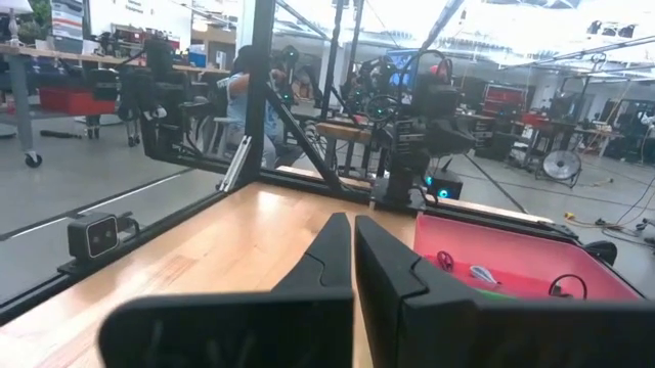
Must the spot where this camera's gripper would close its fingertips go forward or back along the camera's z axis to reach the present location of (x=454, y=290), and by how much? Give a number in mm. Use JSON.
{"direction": "back", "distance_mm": 48}

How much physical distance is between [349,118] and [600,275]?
6.282ft

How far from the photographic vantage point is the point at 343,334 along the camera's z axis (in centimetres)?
3.5

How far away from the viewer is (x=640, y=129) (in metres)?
4.61

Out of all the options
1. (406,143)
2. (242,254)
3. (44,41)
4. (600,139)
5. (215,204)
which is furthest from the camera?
(600,139)

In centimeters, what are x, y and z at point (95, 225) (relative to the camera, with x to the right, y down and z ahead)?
(-28.5, 5.3, 40.0)

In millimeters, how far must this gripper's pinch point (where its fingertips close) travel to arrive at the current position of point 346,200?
677

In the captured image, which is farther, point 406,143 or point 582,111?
point 582,111

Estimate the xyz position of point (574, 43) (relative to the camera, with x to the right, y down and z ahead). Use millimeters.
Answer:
(3296, -1853, 4354)

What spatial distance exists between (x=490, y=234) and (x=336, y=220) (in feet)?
1.74

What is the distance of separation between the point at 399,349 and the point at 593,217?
459.0 centimetres

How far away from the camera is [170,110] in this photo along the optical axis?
83.2 cm

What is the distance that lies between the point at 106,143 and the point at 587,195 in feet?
20.00

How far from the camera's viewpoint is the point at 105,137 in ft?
14.27

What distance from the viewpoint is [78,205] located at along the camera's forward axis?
2.36 metres

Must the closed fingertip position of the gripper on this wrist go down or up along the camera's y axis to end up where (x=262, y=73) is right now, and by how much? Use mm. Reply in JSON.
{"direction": "up", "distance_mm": 270}

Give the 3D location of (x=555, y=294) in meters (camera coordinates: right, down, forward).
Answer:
(0.329, 0.164, 0.472)

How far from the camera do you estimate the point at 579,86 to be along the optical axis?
4.54 meters

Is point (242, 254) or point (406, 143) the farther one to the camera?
point (406, 143)

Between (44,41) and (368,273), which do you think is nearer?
(368,273)

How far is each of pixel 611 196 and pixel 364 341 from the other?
550.1 cm

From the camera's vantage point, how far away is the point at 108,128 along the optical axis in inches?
189.62

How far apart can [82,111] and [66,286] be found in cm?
416.5

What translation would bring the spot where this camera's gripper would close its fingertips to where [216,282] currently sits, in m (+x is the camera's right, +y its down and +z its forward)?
(-0.151, 0.108, 0.302)

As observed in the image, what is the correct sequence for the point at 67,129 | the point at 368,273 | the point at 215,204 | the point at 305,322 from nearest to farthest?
the point at 305,322, the point at 368,273, the point at 215,204, the point at 67,129

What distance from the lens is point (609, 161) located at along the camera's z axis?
489.3 cm

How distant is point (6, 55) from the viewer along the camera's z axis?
2.98 meters
